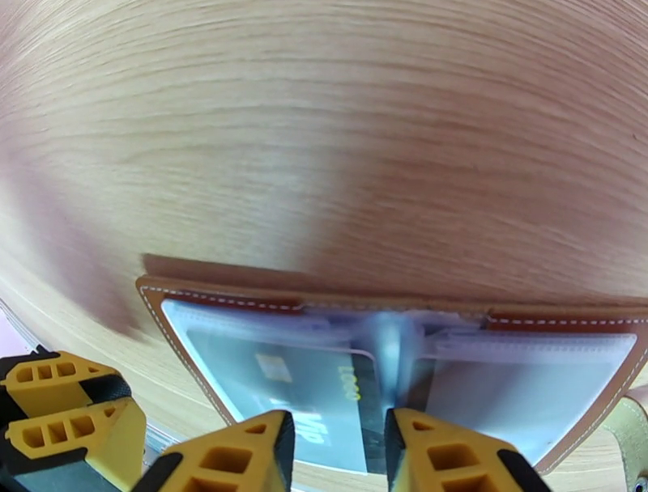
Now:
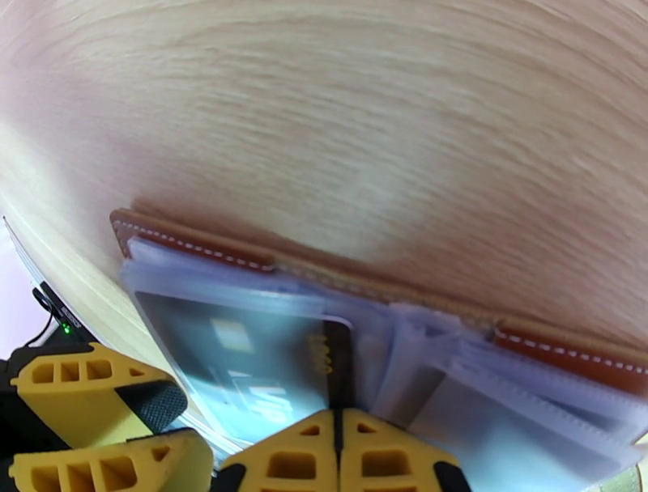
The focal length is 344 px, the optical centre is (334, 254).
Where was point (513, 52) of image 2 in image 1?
[317, 146]
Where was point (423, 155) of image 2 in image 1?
[282, 221]
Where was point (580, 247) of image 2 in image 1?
[406, 259]
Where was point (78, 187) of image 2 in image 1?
[69, 260]
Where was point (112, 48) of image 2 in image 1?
[80, 158]
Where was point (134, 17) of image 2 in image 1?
[92, 138]
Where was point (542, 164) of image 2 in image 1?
[356, 212]
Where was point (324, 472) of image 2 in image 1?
moved
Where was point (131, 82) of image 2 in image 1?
[100, 185]
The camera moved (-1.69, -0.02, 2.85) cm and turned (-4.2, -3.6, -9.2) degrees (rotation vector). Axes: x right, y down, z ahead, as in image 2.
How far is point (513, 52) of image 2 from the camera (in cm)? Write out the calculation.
Same point in image 1: (317, 146)
Lens distortion: too large to triangulate
Depth ~ 3.0 cm
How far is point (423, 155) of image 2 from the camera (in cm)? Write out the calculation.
Same point in image 1: (282, 221)
Lens distortion: small
Corrected for the turn = (282, 221) rotated by (4.2, 3.6, 9.2) degrees = (311, 190)
Disparity in x = 311 - 423 = -112 px
Pixels from centre = 311 - 334 = -23 px
Depth = (focal length * move right - pixels from centre * move ahead) / disparity = (344 * (-1.69) - (-23) * 2.85) / (-112) = (-581.36 - (-65.55)) / (-112) = -515.81 / (-112) = 4.6 cm
